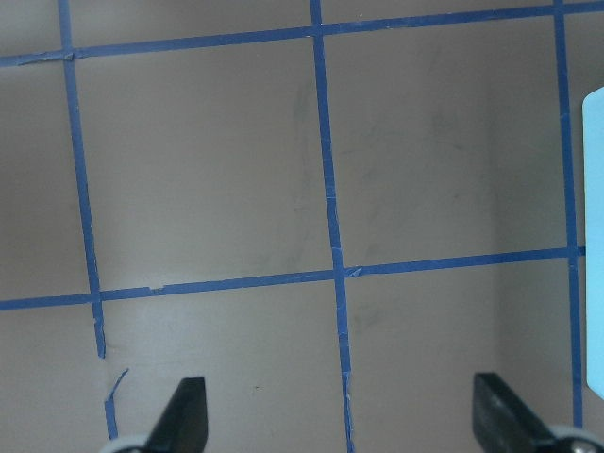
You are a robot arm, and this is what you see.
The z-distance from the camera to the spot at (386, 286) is 440 mm.
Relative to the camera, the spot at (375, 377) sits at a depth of 448 mm.
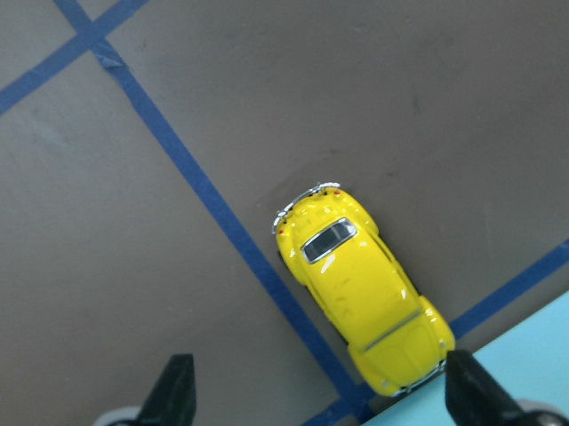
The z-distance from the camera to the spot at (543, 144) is 211 mm.
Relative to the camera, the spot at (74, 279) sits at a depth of 220 mm.
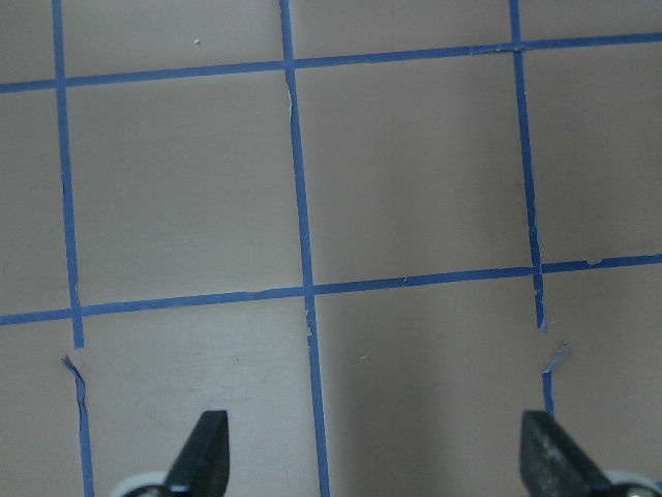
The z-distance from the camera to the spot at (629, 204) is 510 mm.
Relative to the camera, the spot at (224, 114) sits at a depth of 503 mm.
